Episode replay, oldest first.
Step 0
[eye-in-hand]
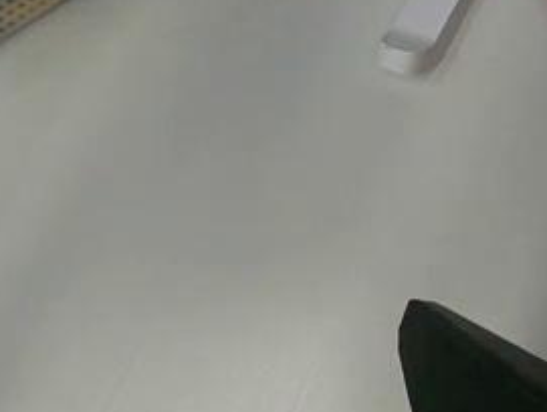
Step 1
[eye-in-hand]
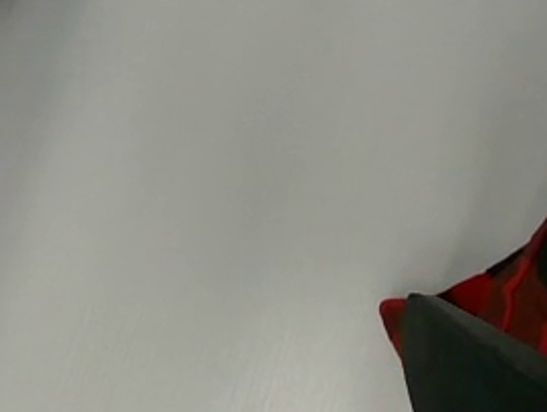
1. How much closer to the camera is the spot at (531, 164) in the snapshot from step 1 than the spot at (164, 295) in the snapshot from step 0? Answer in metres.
0.096 m
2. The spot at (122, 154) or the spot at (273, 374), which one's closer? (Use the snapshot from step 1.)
the spot at (273, 374)
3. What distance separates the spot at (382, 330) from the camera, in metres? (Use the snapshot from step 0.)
~0.450 m
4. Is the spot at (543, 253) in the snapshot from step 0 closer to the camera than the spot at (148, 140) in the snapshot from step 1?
yes
